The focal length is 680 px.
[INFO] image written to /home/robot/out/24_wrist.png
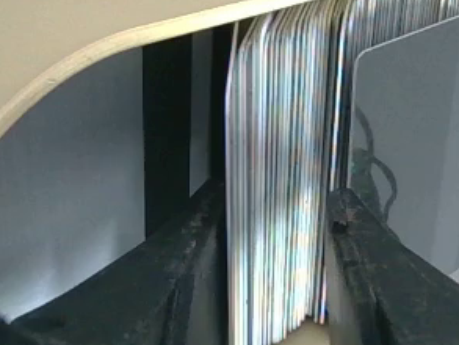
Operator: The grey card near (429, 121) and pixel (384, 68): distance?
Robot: 2.4 centimeters.
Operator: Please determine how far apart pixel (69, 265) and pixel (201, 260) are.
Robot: 5.0 centimeters.
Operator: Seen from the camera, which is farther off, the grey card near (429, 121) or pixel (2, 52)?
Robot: The grey card near (429, 121).
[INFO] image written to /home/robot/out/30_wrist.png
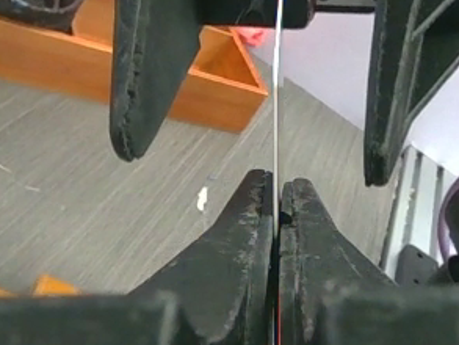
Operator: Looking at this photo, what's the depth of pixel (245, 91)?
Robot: 57.5 centimeters.
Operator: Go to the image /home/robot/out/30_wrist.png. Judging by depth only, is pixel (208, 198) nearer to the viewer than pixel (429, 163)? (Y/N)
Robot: Y.
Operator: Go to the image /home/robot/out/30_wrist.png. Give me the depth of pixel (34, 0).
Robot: 51.3 centimeters.
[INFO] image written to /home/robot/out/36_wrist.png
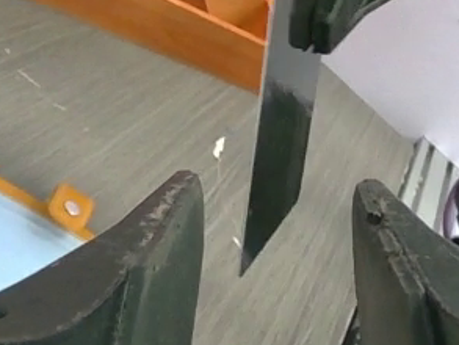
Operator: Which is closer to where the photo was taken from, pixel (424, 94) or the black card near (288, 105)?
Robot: The black card near (288, 105).
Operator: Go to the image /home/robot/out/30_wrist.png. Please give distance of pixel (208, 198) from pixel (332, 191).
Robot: 14.8 centimeters.
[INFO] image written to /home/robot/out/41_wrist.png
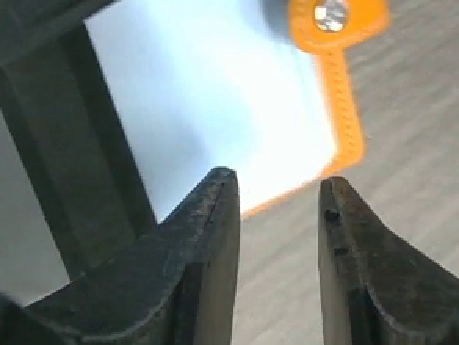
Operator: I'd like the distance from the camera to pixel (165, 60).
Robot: 17.3 centimeters.
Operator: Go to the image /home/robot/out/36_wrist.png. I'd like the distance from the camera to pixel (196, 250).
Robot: 14.5 centimeters.
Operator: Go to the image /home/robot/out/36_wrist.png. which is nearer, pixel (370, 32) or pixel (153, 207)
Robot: Pixel (153, 207).
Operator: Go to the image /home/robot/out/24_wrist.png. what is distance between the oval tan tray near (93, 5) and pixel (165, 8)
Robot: 1.1 centimeters.
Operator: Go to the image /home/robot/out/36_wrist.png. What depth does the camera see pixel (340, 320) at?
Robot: 47.1 centimeters.
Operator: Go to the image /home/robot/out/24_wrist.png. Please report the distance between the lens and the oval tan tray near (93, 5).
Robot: 10.4 centimeters.
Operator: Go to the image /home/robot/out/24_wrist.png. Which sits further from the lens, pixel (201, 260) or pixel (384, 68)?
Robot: Pixel (384, 68).
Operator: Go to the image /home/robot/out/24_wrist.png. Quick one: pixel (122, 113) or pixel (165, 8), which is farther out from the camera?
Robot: Pixel (122, 113).
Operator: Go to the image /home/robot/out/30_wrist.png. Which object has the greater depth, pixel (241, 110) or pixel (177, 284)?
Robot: Pixel (241, 110).
